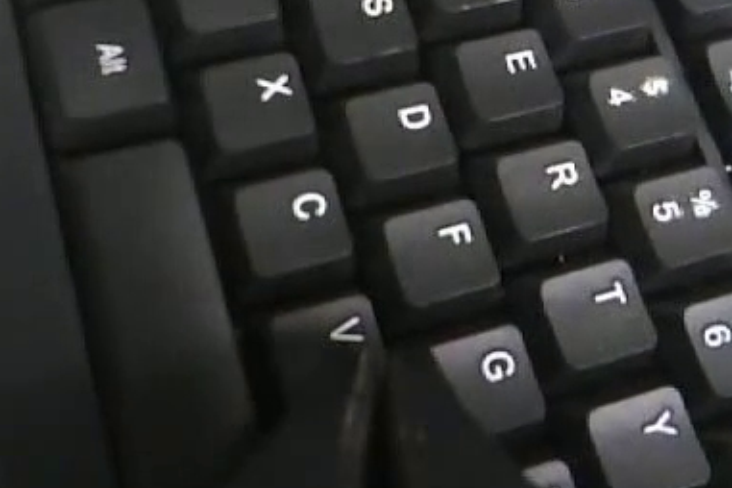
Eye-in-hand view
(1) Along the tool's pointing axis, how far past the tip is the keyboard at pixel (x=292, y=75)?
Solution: ~1.4 inches
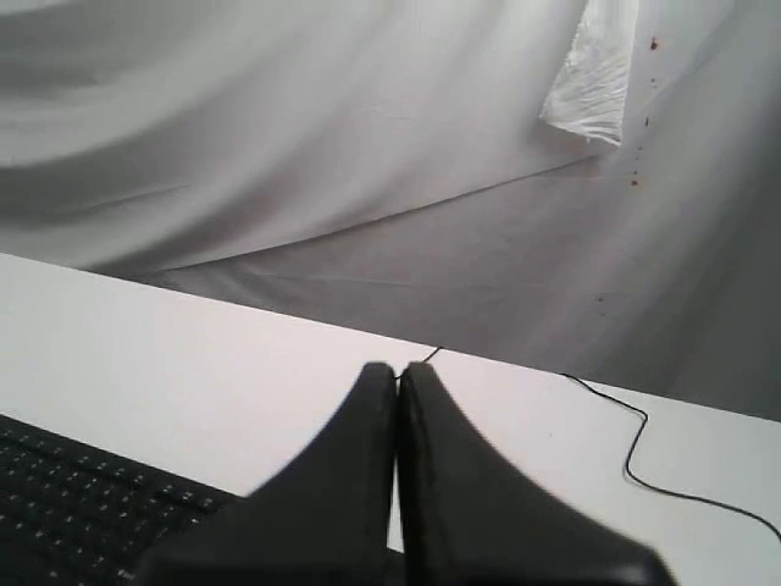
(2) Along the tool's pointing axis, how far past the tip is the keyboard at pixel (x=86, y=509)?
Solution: ~10.7 inches
